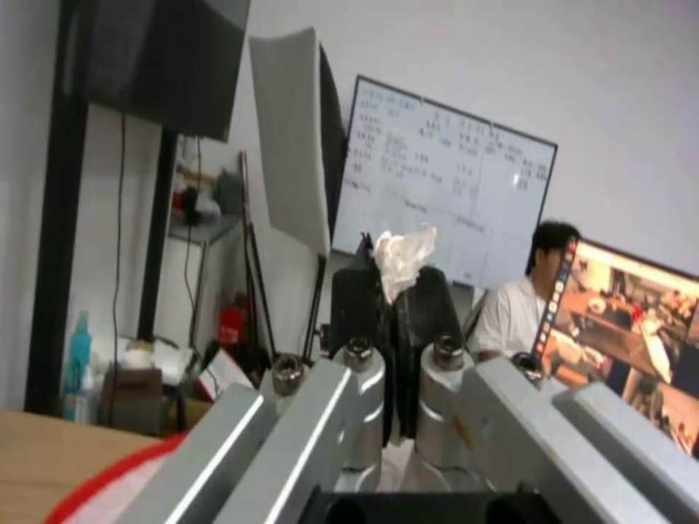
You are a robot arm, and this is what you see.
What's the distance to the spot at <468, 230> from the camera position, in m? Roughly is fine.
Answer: That's 2.71 m.
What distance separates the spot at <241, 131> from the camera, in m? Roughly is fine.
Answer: About 2.57 m from the camera.
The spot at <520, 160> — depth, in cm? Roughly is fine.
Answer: Roughly 268 cm from the viewpoint.
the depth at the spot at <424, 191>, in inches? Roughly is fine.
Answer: It's 103 in away.
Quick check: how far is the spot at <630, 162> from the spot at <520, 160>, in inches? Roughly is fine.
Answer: Straight line: 37 in.
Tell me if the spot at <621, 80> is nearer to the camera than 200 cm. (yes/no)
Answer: no
